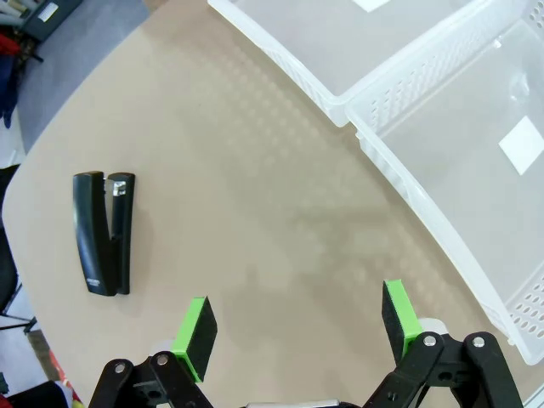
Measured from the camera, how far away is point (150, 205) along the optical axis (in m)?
0.28

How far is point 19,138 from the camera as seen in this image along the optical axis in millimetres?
1643

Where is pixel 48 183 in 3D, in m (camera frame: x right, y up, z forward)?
(-0.289, 0.033, 0.321)

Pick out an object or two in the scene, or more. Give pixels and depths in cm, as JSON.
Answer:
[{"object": "black stapler", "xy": [104, 233], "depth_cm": 24.7}]

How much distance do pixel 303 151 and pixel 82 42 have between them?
86.14 inches

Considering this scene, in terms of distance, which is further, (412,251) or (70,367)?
(70,367)

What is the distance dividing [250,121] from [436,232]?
17.8cm

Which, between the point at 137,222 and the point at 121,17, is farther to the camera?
the point at 121,17

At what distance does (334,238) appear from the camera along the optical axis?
0.792 feet

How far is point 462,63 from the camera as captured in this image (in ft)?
0.73

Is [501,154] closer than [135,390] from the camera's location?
No

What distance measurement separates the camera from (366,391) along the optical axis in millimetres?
222

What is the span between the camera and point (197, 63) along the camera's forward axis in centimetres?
28.5

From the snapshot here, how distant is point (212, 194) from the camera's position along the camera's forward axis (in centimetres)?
26.7

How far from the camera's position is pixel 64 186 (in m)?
0.31

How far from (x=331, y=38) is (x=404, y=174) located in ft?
0.55

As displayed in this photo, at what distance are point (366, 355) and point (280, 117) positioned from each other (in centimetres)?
21.4

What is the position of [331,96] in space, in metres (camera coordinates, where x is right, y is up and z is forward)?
(0.035, 0.069, 0.178)
